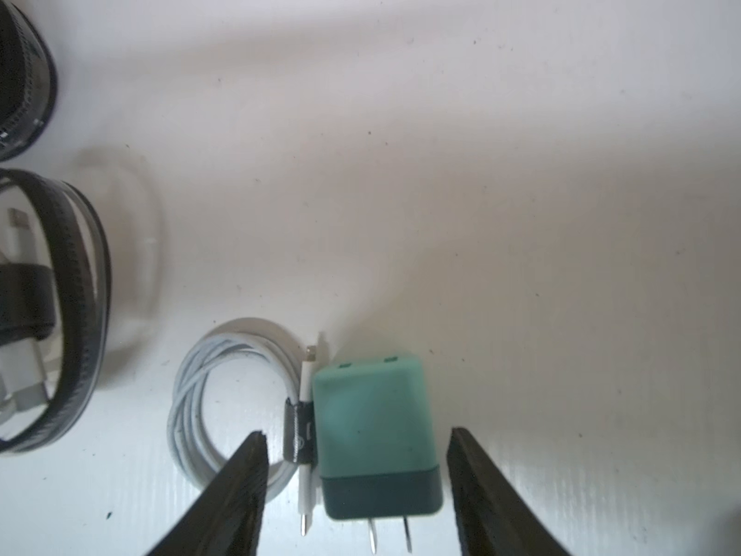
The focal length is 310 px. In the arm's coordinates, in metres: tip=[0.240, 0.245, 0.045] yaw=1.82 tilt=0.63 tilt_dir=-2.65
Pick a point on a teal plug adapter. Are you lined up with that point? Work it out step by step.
Teal plug adapter: pixel (379, 468)
Where the gripper would land if it went straight down: (357, 440)
Gap right in the image ≈ 0.007 m
Gap up in the image ≈ -0.007 m
Image right, in the arm's axes = (cos(yaw), sin(yaw)) = (cos(1.82), sin(1.82)) = (-0.247, 0.969)
Image up, in the arm's axes = (-sin(yaw), cos(yaw)) = (-0.969, -0.247)
Move = gap right · image right + gap up · image up = 0.007 · (-0.247, 0.969) + (-0.007) · (-0.969, -0.247) = (0.005, 0.009) m
Goal = tip + move = (0.240, 0.245) + (0.005, 0.009) = (0.245, 0.254) m
Distance to move = √(0.005² + 0.009²) = 0.010 m
Lined up (within 0.02 m)? 0.010 < 0.02, so yes
